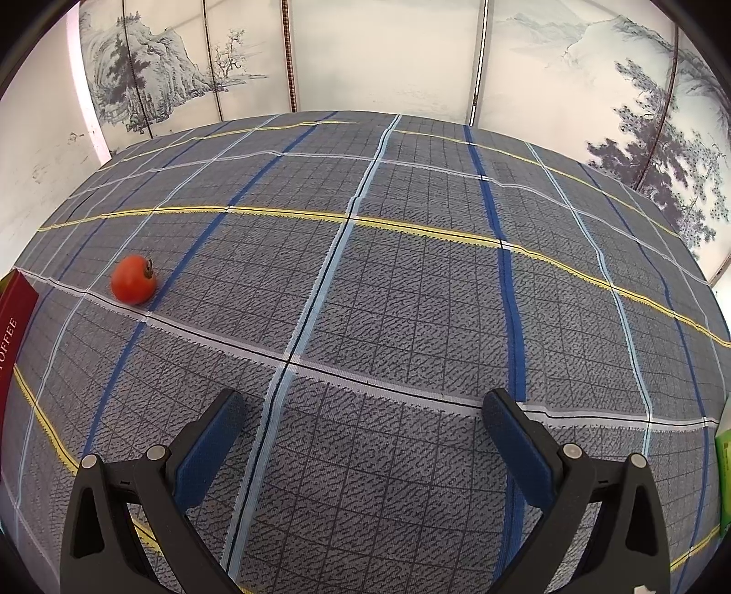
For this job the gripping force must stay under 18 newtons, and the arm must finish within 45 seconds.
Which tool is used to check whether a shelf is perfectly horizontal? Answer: A spirit level
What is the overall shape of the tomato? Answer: Round, like a ball
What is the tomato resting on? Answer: The tomato is resting on a grey cloth with coloured stripes.
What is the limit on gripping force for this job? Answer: The gripping force must stay under 18 newtons.
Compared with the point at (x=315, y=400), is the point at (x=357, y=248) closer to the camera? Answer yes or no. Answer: no
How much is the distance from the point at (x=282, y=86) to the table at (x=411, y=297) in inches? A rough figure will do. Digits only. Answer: 33
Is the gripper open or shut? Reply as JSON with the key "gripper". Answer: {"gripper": "open"}
